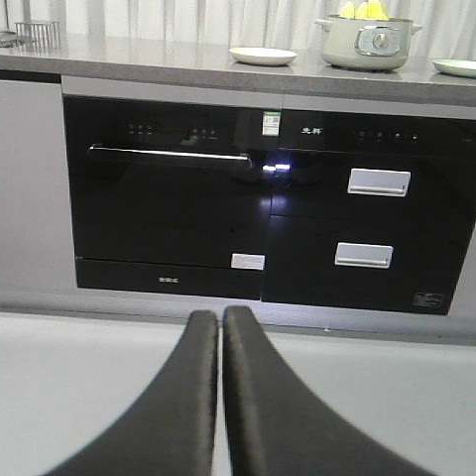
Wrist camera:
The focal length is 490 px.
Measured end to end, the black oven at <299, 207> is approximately one hundred fifteen centimetres.
